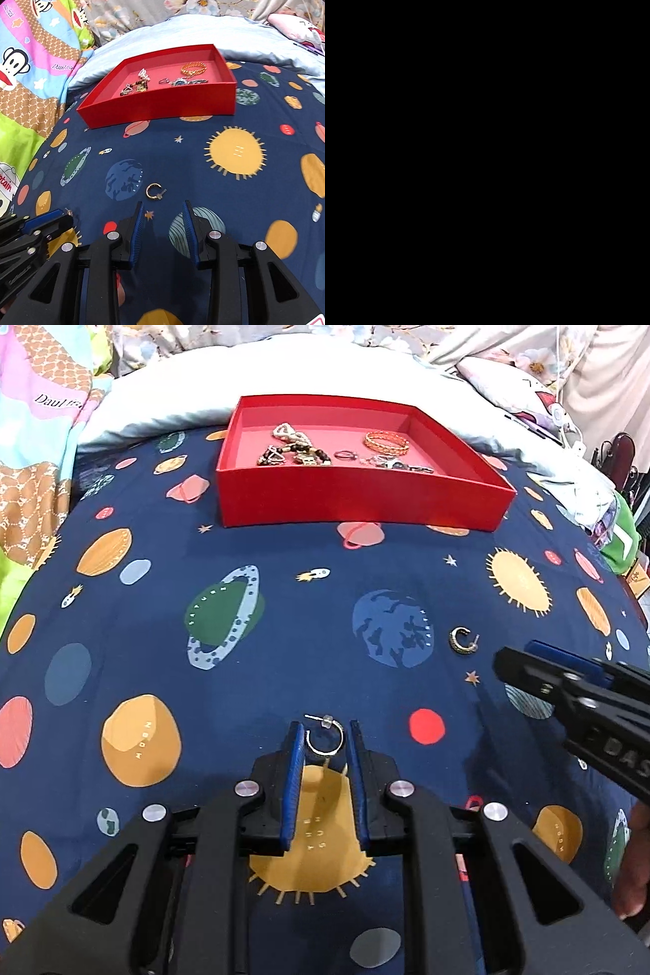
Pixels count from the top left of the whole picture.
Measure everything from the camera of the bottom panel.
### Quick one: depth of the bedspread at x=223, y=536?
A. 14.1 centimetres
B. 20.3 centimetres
B.

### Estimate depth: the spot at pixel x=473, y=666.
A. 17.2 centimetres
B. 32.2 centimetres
A.

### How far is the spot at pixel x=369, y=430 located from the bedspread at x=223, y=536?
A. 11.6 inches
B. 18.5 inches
A.

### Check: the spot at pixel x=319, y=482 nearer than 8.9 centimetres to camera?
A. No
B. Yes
A.

